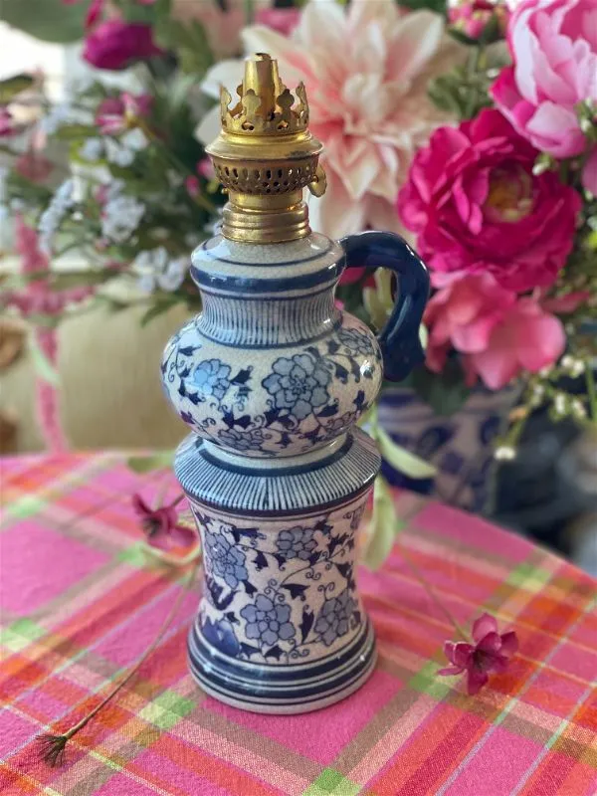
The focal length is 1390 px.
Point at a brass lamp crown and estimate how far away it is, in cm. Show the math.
Pixel: (266, 156)
Opposite edges: (262, 53), (270, 242)
Apparent size = √((270 - 262)² + (242 - 53)²) = 189 px
Actual size ≈ 6.8 cm
Depth = focal length · actual size / apparent size = 1390 · 6.8 / 189 = 50.0 cm
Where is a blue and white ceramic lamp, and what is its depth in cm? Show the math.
Pixel: (282, 418)
Opposite edges: (262, 55), (282, 711)
Apparent size = √((282 - 262)² + (711 - 55)²) = 656 px
Actual size ≈ 24.7 cm
Depth = focal length · actual size / apparent size = 1390 · 24.7 / 656 = 52.3 cm
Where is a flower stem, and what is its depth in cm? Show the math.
Pixel: (64, 738)
Opposite edges: (48, 762), (197, 561)
Apparent size = √((197 - 48)² + (762 - 561)²) = 250 px
Actual size ≈ 9.6 cm
Depth = focal length · actual size / apparent size = 1390 · 9.6 / 250 = 53.4 cm
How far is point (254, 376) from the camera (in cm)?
50.4
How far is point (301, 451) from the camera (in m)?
0.523
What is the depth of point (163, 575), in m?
0.645
